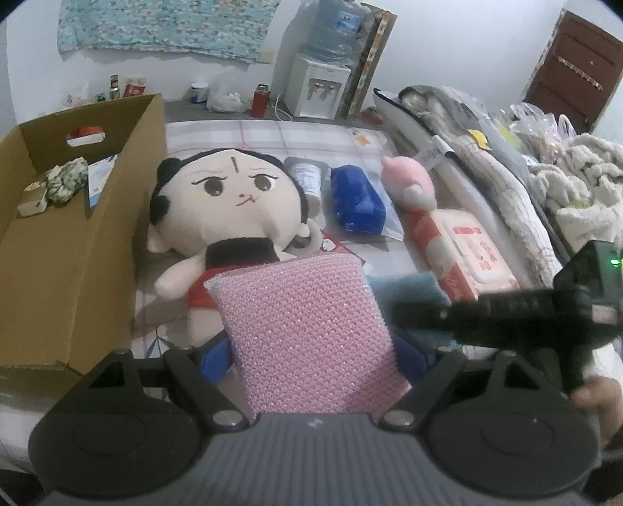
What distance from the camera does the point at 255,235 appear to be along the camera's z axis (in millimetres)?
251

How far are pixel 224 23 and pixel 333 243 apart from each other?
1.594 metres

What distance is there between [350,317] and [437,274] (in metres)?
0.285

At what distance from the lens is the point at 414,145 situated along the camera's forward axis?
21.78 inches

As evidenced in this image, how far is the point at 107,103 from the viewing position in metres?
0.306

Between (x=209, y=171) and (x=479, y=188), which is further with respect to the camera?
(x=479, y=188)

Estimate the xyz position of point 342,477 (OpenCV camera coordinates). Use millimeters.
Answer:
(5, 38, 43)

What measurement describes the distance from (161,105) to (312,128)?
1.030ft

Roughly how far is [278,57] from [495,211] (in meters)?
1.616

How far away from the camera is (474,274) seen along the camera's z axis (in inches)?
13.40

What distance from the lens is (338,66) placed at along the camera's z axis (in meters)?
1.354

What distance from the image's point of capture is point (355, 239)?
0.397m

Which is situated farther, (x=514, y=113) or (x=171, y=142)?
(x=514, y=113)

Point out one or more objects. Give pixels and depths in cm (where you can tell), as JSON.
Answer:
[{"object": "pink sponge", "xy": [307, 334], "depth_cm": 13.3}, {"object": "box", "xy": [78, 249]}]

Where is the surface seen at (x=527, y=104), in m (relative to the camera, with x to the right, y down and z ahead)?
(0.610, -0.470, 0.569)

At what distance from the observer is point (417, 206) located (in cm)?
40.2

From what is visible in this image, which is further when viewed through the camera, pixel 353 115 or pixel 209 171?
pixel 353 115

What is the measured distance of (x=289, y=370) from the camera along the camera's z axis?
127 mm
